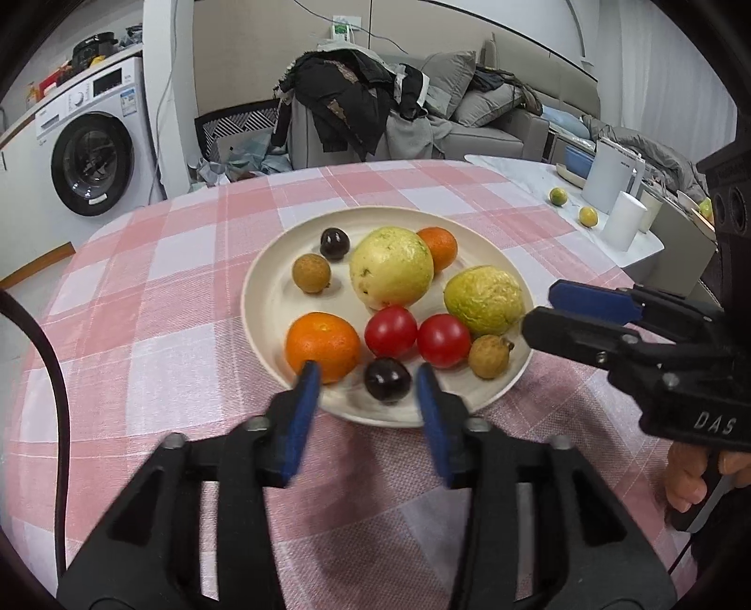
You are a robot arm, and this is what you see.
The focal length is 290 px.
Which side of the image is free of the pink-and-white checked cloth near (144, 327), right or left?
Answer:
Right
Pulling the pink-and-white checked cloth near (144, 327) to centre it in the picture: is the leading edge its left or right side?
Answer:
Right
